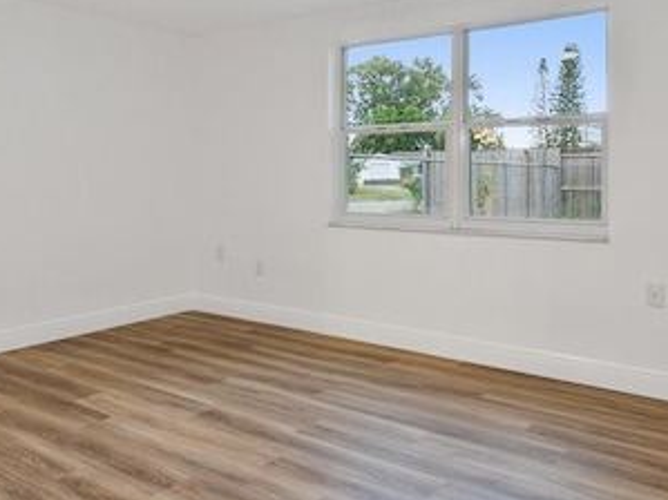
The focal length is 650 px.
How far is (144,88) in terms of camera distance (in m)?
4.80

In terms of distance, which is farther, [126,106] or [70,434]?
[126,106]

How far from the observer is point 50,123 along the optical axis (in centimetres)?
425

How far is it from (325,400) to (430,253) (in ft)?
4.01

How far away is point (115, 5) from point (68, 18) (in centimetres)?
36

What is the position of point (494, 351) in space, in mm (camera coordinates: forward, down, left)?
(3833, 562, -919)

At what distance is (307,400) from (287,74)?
7.88 ft

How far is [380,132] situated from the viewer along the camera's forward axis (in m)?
4.38

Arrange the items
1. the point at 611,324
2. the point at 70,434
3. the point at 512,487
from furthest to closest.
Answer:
the point at 611,324, the point at 70,434, the point at 512,487

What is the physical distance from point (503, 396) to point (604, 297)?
738 millimetres

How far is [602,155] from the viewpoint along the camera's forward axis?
3.49 meters

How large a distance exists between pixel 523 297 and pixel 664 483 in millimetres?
1376

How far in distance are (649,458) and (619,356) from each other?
2.81ft

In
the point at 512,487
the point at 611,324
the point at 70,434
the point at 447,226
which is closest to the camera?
the point at 512,487

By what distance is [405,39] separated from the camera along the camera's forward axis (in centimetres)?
413

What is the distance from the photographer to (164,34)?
489 cm

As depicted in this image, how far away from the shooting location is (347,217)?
14.9 ft

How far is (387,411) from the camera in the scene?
3.16 meters

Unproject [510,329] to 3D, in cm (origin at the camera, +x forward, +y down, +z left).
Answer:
(378, 43, -100)

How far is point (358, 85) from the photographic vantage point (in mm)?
4451

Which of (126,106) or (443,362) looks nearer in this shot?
(443,362)

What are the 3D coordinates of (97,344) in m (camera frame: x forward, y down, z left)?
(4.32, 0.60, 1.54)
